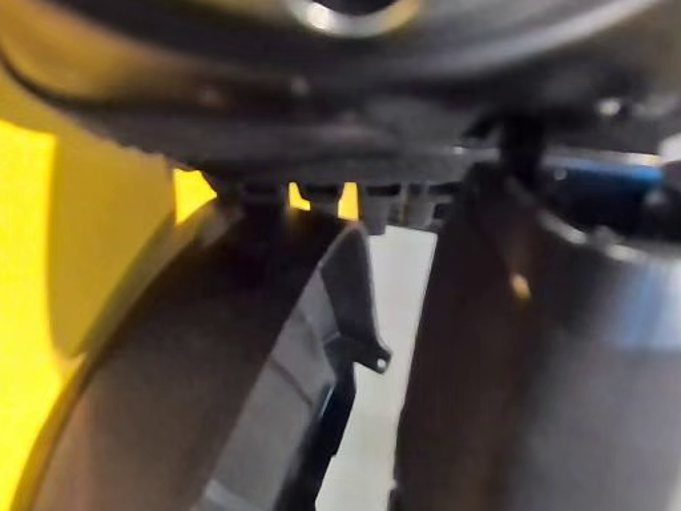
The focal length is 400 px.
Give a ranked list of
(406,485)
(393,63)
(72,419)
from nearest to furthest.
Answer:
(393,63) < (406,485) < (72,419)

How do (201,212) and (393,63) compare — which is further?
(201,212)

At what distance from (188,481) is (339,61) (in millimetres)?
78

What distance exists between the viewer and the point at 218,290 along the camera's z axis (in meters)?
0.10

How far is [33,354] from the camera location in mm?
87

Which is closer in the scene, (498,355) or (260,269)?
(498,355)

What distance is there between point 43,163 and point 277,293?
0.05m

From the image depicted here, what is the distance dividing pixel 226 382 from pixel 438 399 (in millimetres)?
46

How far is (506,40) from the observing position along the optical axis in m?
0.04

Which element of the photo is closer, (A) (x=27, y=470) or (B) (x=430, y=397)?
(B) (x=430, y=397)

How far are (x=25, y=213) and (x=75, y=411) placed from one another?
0.157 ft

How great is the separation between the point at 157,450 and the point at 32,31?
2.91 inches

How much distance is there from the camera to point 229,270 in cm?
10.0

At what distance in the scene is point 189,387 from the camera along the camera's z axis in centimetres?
8.6

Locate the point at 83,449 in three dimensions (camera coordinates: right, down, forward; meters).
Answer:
(-0.057, 0.043, 0.089)

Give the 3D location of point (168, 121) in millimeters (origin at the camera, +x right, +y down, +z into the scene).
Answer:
(-24, -18, 56)

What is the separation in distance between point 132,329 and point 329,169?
68 mm

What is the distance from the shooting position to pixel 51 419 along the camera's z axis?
0.307 ft

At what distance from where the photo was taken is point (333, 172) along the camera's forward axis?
0.07 meters

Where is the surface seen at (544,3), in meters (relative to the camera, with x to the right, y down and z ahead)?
(0.021, -0.026, 0.041)

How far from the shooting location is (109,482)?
8.2 cm

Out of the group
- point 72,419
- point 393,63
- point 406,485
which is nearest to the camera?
point 393,63

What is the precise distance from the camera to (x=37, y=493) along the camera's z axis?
9.1 cm
